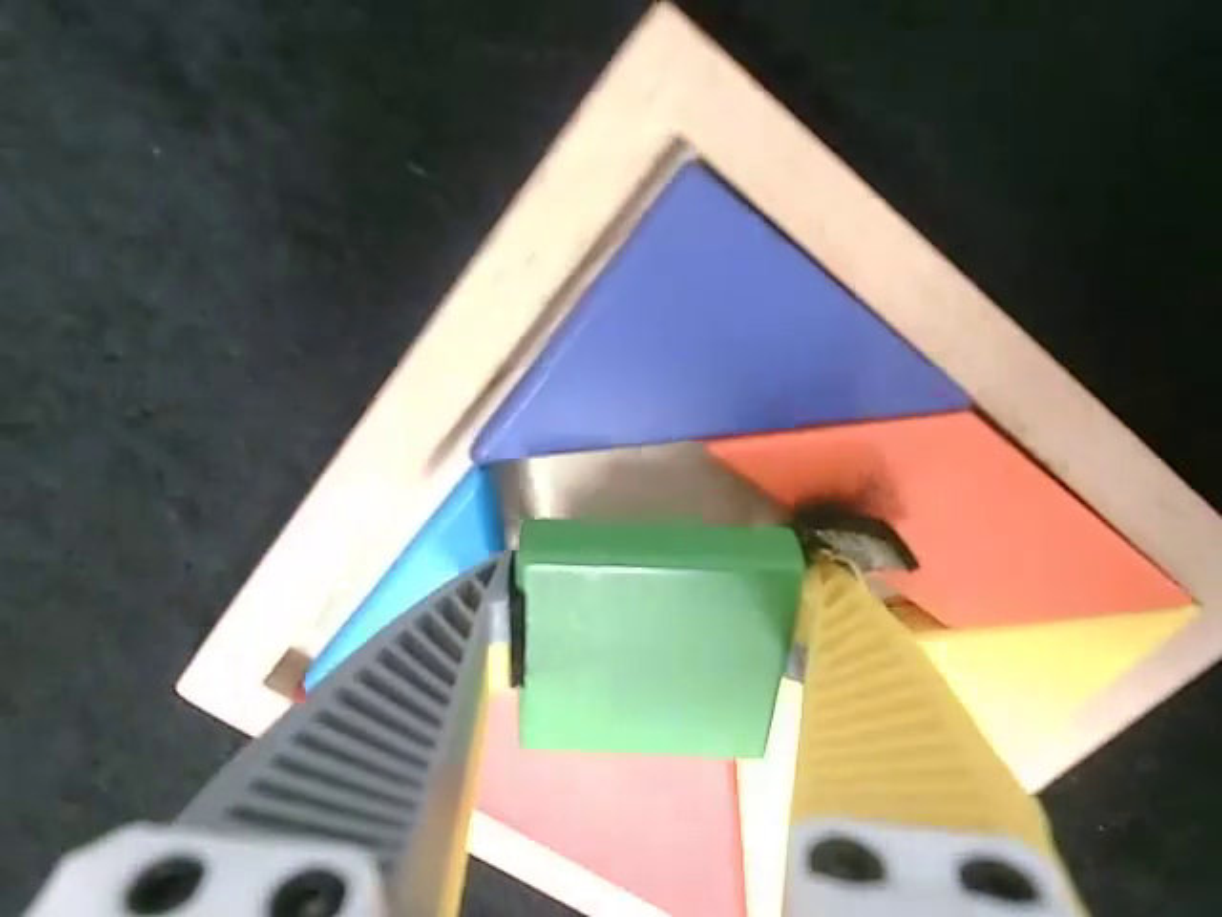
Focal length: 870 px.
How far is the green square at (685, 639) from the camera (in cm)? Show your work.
Real size ≈ 3.4 cm
Endpoints: (525, 633), (790, 644)
Size in pixels = sqrt((790 - 525)^2 + (644 - 633)^2) = 265 px
Depth = focal length * real size / size in pixels = 870 * 3.4 / 265 = 11.2 cm
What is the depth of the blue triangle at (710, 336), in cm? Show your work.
Real size ≈ 3.4 cm
Endpoints: (691, 164), (721, 434)
Size in pixels = sqrt((721 - 691)^2 + (434 - 164)^2) = 272 px
Depth = focal length * real size / size in pixels = 870 * 3.4 / 272 = 10.9 cm
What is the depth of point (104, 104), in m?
0.099
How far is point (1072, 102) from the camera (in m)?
0.097
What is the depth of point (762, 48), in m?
0.095
